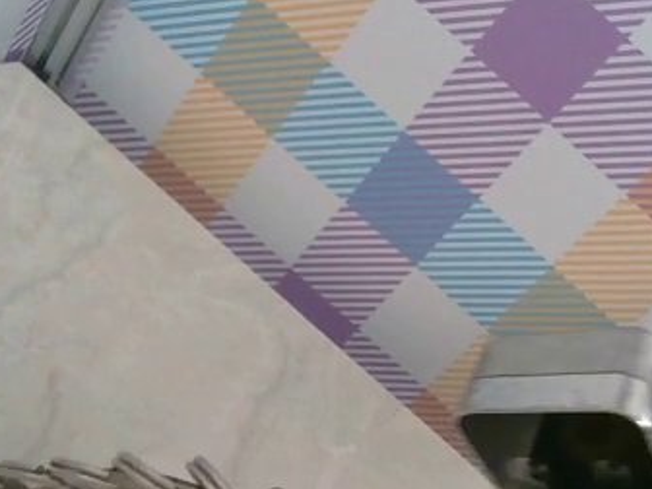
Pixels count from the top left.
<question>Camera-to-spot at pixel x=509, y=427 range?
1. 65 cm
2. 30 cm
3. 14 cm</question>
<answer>3</answer>
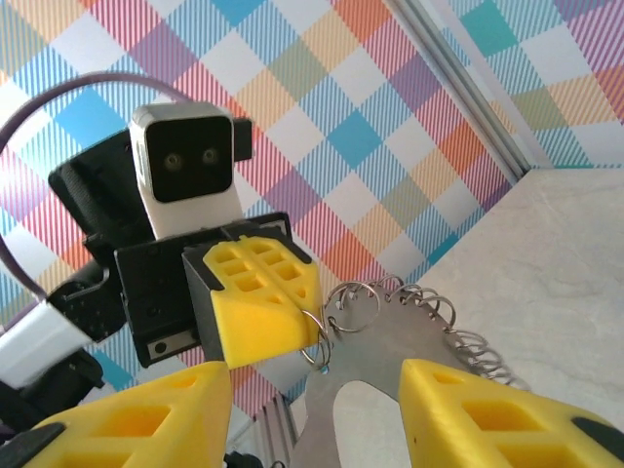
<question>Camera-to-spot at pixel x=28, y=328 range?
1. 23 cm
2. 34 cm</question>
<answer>2</answer>
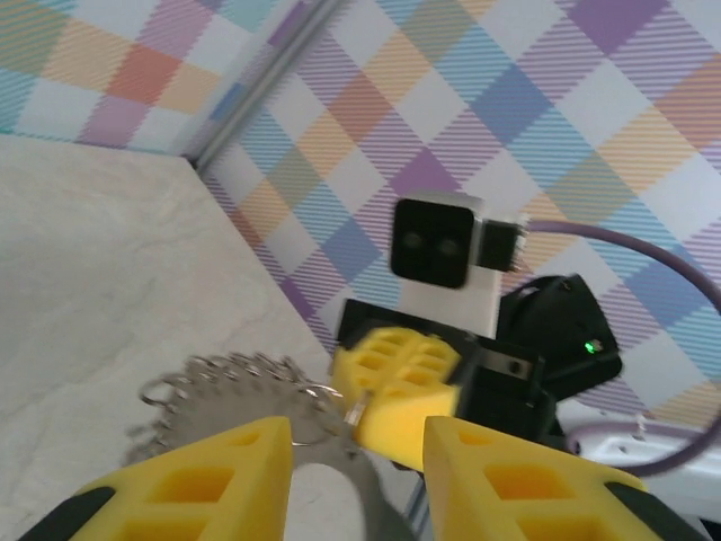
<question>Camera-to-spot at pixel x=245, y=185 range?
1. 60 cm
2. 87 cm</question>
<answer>2</answer>
